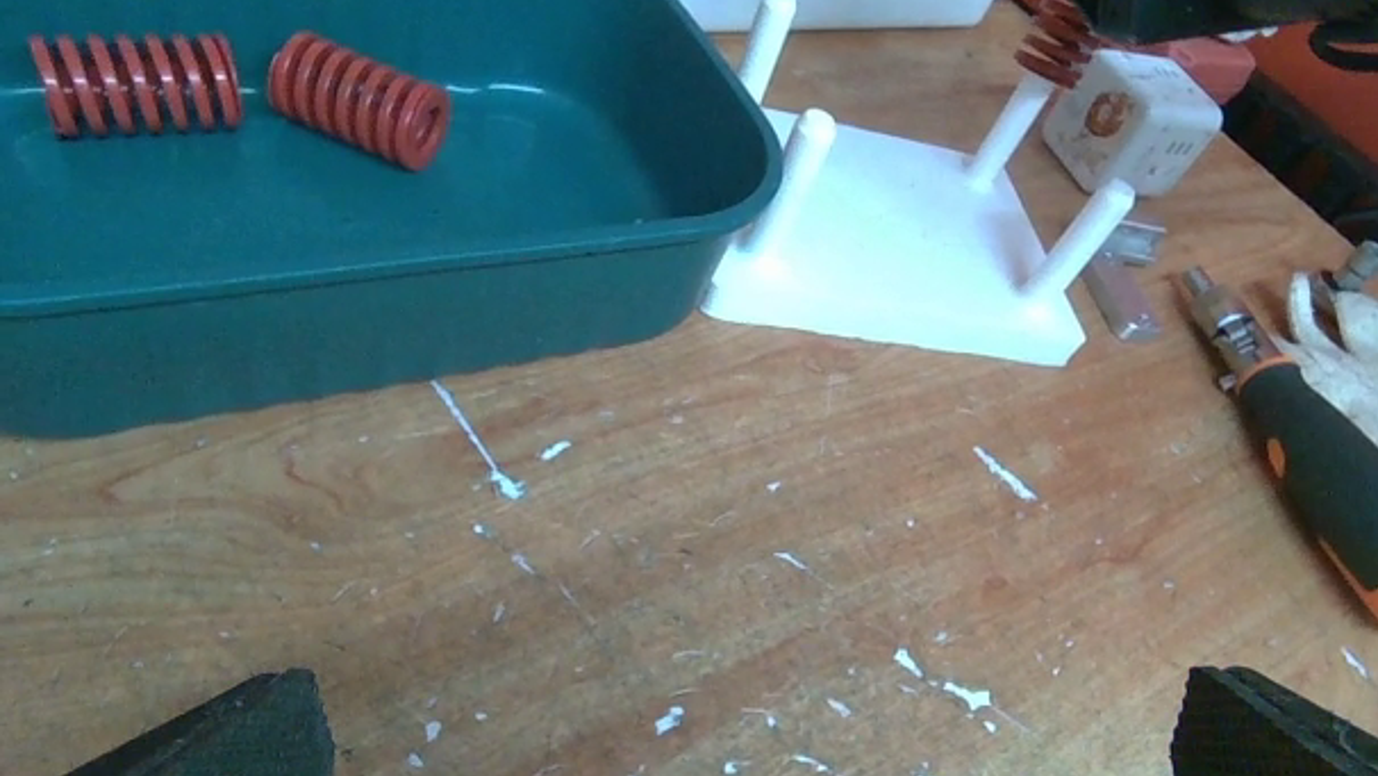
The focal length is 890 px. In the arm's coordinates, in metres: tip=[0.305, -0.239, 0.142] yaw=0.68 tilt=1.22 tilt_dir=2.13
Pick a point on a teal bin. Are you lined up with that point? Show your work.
Teal bin: at (198, 274)
Where the gripper would land if lowered vertically: below the image
Offset right in the image ≈ -0.104 m
Offset up in the image ≈ 0.105 m
Image right, in the arm's axes = (cos(yaw), sin(yaw)) = (cos(0.68), sin(0.68)) = (0.778, 0.629)
Image up, in the arm's axes = (-sin(yaw), cos(yaw)) = (-0.629, 0.778)
Move = offset right × image right + offset up × image up = -0.104 × (0.778, 0.629) + 0.105 × (-0.629, 0.778) = (-0.147, 0.016) m
Target = tip + move = (0.305, -0.239) + (-0.147, 0.016) = (0.158, -0.223) m
Distance to move = √((-0.147)² + 0.016²) = 0.148 m
Lined up (within 0.02 m)? 0.148 ≥ 0.02, so no
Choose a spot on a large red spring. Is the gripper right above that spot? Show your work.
Large red spring: at (326, 87)
Where the gripper would land if lowered vertically: below the image
Offset right in the image ≈ -0.120 m
Offset up in the image ≈ 0.232 m
Image right, in the arm's axes = (cos(yaw), sin(yaw)) = (cos(0.68), sin(0.68)) = (0.778, 0.629)
Image up, in the arm's axes = (-sin(yaw), cos(yaw)) = (-0.629, 0.778)
Move = offset right × image right + offset up × image up = -0.120 × (0.778, 0.629) + 0.232 × (-0.629, 0.778) = (-0.239, 0.105) m
Target = tip + move = (0.305, -0.239) + (-0.239, 0.105) = (0.066, -0.134) m
Distance to move = √((-0.239)² + 0.105²) = 0.261 m
Lined up (within 0.02 m)? 0.261 ≥ 0.02, so no
